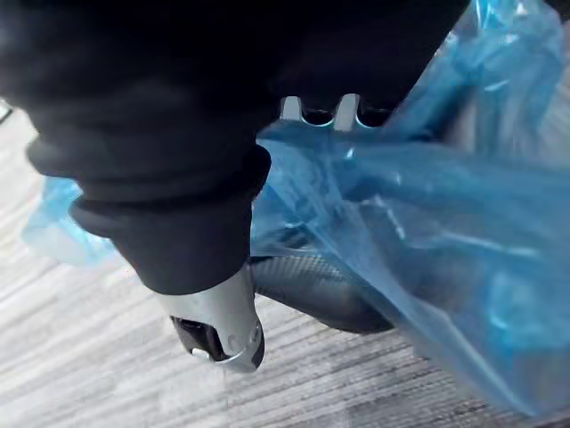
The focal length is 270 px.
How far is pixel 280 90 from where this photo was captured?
0.08 metres

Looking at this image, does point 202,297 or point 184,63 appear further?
point 202,297

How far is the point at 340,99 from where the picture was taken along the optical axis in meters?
0.09

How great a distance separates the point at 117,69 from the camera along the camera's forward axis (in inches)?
3.07

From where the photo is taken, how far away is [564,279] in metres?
0.14

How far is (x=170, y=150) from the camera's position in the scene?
0.227 ft

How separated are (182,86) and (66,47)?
4.0 centimetres

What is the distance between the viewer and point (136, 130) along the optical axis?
65 mm

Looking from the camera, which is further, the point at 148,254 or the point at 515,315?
the point at 515,315

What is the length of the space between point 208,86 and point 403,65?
5.4 cm

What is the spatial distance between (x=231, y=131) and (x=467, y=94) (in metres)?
0.18

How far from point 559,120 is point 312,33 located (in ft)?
0.74

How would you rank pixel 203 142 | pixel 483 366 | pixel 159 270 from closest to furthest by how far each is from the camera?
1. pixel 203 142
2. pixel 159 270
3. pixel 483 366

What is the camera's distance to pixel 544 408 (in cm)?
14.6

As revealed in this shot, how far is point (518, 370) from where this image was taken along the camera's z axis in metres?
0.13

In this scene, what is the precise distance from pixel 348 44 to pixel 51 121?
9.6cm

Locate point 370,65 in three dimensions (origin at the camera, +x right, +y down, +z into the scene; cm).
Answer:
(2.6, -4.4, 7.4)

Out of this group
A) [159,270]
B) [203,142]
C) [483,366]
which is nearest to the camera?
[203,142]

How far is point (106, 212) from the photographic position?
7.9cm

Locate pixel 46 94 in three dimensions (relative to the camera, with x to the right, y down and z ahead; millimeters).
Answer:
(-69, -39, 80)

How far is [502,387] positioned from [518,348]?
2.2 cm

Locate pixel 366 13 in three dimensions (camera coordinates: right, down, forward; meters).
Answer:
(0.027, -0.063, 0.080)
